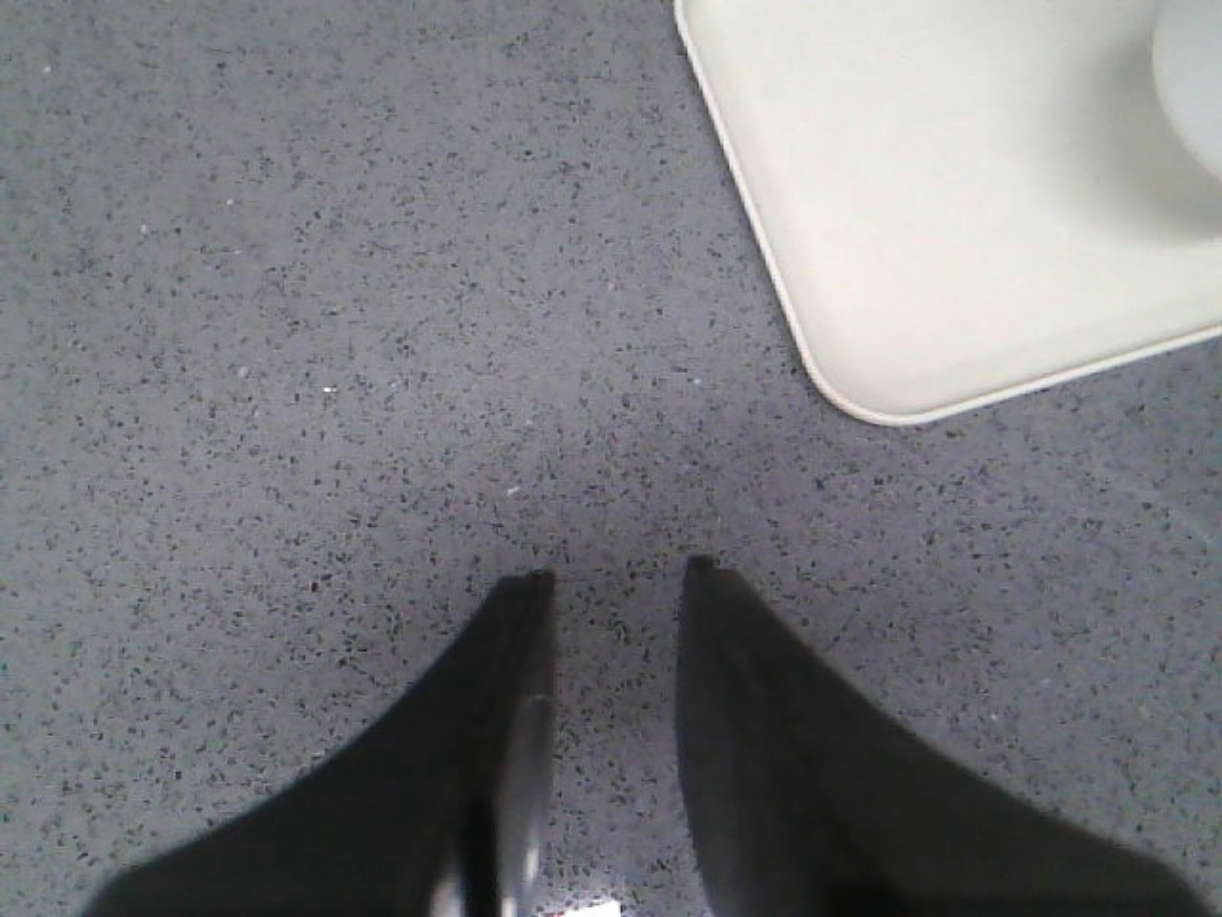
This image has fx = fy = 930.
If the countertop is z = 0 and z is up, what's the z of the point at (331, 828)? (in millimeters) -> around 259 mm
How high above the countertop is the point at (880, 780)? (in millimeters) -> around 252 mm
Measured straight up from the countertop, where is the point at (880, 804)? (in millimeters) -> around 255 mm
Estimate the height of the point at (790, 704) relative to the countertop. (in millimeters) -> around 242 mm
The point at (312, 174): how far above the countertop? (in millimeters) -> around 0 mm
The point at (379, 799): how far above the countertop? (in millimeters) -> around 256 mm
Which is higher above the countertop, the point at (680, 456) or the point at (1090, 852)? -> the point at (1090, 852)
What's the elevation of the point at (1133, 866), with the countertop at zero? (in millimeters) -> around 261 mm
